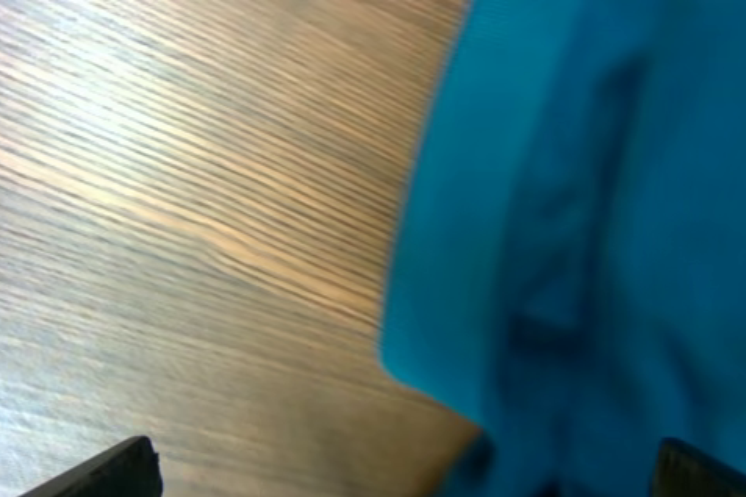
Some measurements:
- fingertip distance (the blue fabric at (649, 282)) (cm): 10
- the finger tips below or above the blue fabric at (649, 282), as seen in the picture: below
